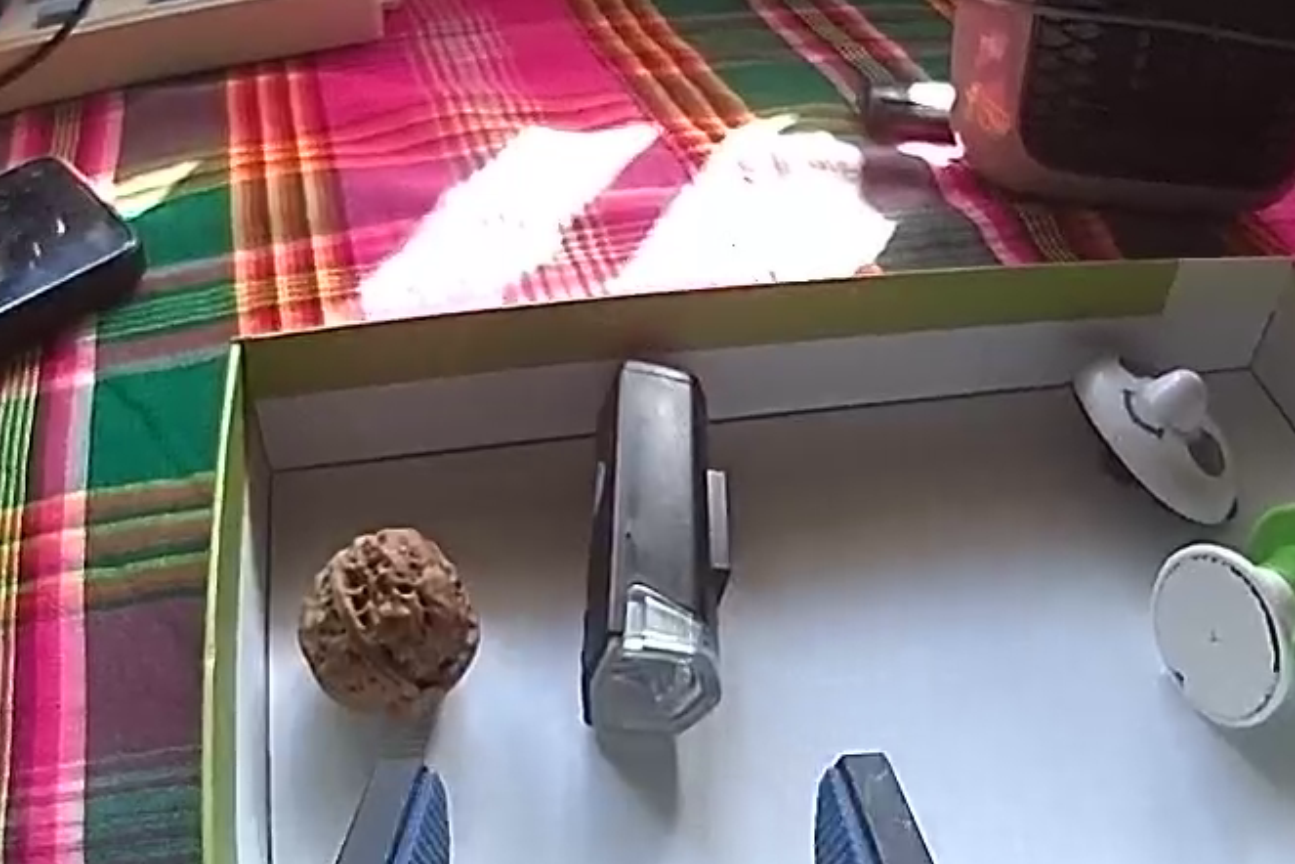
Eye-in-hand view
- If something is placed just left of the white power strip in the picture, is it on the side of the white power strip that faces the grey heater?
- No
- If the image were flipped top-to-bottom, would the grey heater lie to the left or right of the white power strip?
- Right
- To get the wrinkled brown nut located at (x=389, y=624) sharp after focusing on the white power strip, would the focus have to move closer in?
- Yes
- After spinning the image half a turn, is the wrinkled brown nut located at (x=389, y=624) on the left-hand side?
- No
